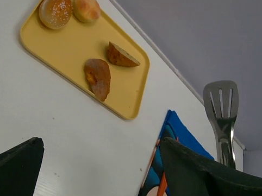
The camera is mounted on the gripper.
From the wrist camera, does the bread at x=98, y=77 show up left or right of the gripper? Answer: left
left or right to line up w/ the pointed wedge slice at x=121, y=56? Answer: right
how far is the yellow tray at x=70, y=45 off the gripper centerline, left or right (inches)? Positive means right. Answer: -3
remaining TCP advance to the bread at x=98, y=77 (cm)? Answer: 26
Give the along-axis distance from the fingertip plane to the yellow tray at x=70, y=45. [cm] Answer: 31
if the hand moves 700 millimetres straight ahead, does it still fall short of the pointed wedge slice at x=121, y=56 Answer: no
